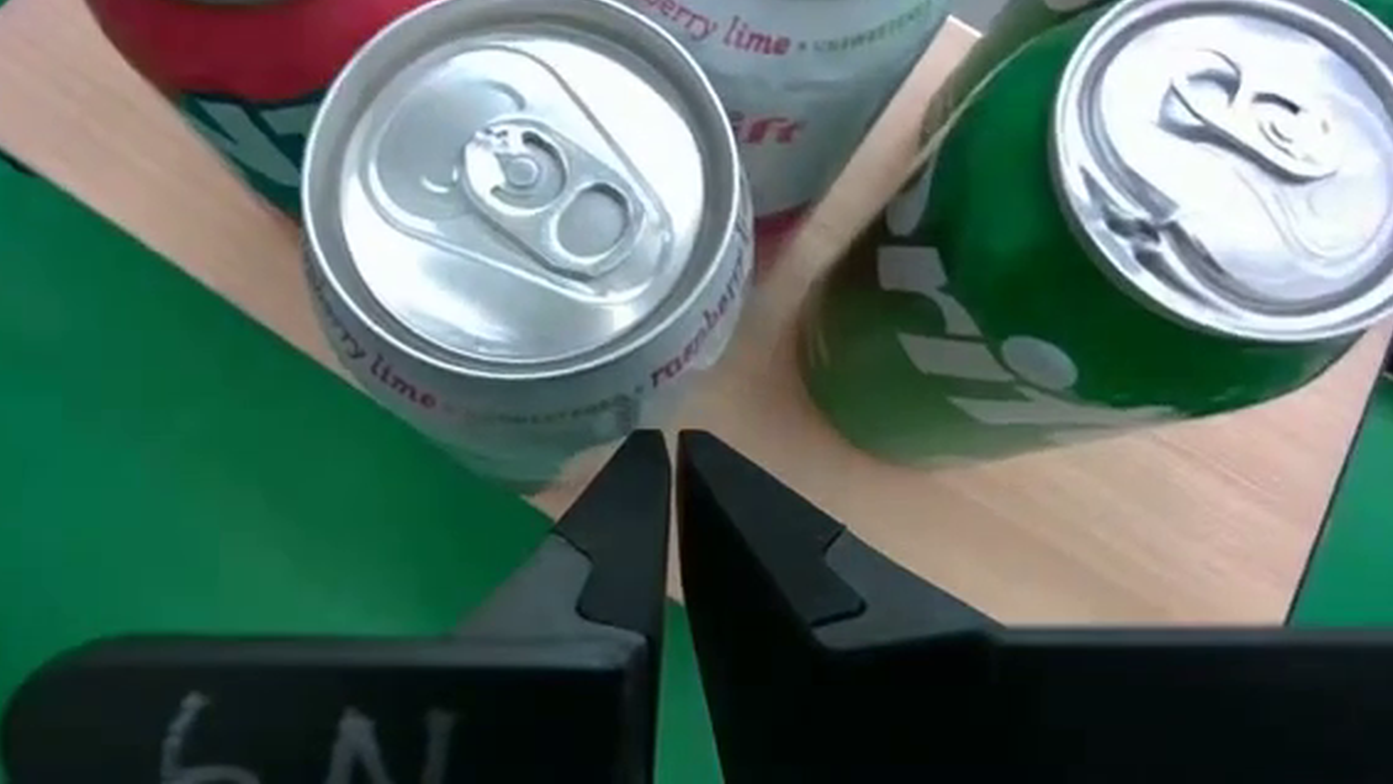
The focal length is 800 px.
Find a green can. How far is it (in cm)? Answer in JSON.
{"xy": [1125, 265], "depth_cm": 9.9}
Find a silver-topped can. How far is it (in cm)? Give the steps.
Location: (528, 203)
Edges: (325, 329), (723, 116)
Apparent size = √((723 − 325)² + (329 − 116)²) = 451 px
True size ≈ 5.7 cm
Distance = focal length × true size ÷ apparent size = 800 × 5.7 ÷ 451 = 10.1 cm
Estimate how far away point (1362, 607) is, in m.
0.25
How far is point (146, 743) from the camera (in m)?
0.04
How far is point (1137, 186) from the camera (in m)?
0.10
